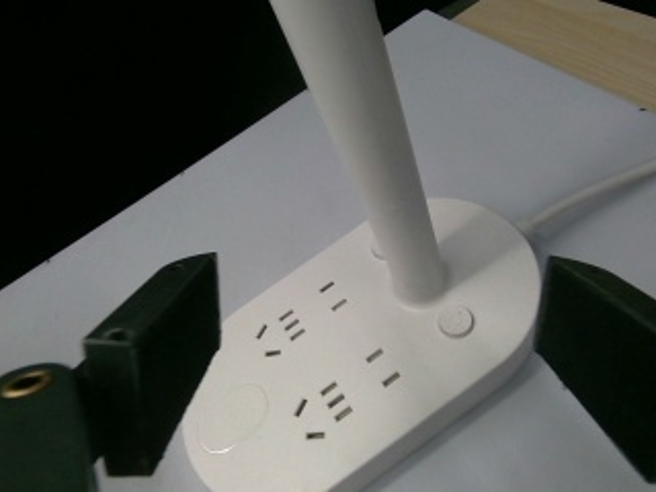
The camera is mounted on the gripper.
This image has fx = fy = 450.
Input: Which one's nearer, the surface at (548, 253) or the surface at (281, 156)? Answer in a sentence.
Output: Measured from the camera, the closer of the surface at (548, 253) and the surface at (281, 156) is the surface at (548, 253).
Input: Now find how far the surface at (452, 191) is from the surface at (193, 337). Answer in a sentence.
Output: The distance separating the surface at (193, 337) and the surface at (452, 191) is roughly 21.6 cm.
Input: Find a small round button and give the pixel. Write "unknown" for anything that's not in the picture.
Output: (456, 320)
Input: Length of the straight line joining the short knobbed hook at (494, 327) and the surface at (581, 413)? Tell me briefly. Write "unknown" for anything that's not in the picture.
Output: unknown
